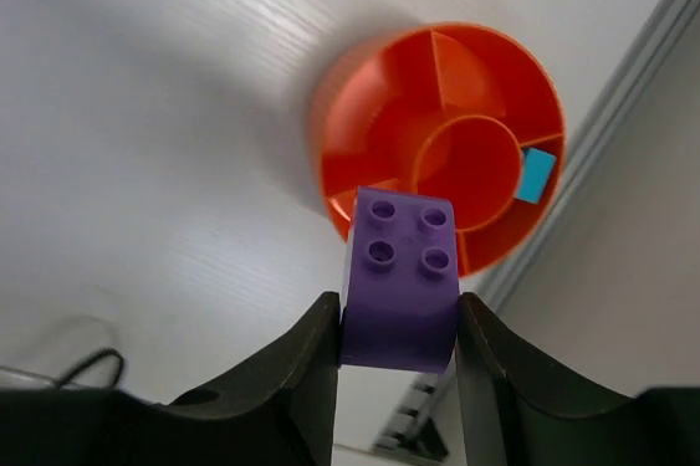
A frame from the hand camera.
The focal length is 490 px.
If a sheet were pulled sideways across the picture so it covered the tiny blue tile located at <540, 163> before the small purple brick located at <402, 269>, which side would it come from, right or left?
right
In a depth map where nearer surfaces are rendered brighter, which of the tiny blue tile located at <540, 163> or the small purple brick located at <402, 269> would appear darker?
the tiny blue tile
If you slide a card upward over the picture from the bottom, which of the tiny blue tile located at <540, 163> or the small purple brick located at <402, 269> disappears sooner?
the small purple brick
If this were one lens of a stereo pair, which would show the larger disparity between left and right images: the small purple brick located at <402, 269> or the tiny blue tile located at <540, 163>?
the small purple brick
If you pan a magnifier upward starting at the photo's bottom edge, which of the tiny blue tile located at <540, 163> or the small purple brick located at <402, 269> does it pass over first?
the small purple brick
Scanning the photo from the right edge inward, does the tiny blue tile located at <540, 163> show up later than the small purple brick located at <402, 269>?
no
